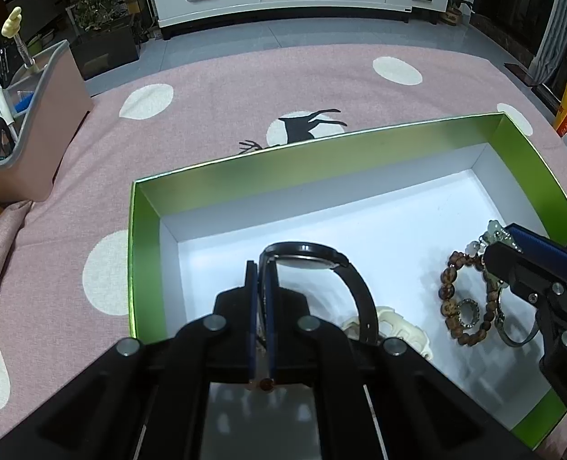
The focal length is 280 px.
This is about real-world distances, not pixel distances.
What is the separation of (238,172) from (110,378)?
0.113 metres

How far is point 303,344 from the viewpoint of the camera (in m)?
0.078

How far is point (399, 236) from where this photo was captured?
0.632 feet

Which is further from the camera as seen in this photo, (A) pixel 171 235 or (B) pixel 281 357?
(A) pixel 171 235

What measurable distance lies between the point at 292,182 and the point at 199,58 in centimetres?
132.5

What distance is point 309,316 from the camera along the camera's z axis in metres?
0.087

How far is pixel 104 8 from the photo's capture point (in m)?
0.955

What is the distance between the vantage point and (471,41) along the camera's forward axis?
1429mm

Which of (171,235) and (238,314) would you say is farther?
(171,235)

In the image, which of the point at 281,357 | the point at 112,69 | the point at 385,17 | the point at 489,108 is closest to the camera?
the point at 281,357

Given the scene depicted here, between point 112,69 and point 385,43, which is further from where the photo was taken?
point 385,43

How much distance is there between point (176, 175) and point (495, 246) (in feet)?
0.549

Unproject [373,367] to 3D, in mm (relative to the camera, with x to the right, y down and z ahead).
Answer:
(27, 41, 72)

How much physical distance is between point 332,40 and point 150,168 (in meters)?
1.435

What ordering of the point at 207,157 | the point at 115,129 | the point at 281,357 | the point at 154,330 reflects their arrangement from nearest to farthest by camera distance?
the point at 281,357
the point at 154,330
the point at 207,157
the point at 115,129

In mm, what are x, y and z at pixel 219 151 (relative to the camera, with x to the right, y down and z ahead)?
(-56, -69, 233)

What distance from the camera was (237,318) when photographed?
0.087 meters

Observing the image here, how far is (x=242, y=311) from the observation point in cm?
9.1

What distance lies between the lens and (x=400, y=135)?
15.1 centimetres

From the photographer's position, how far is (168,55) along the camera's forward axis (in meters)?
1.157

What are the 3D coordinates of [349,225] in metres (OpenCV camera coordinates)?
(0.047, -0.002, 0.196)

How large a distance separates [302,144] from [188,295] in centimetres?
11.7

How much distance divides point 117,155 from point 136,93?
110 millimetres
